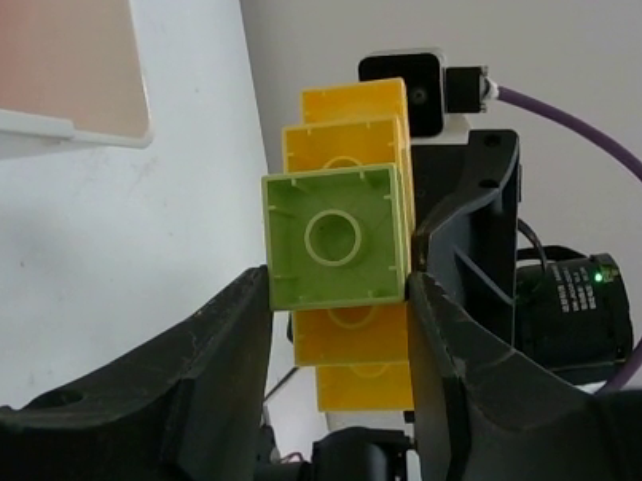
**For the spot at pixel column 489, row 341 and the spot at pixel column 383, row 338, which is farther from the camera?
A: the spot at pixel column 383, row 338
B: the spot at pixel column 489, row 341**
A

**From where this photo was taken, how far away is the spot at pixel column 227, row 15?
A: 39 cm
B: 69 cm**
B

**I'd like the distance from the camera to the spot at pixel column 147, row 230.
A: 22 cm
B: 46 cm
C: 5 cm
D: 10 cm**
B

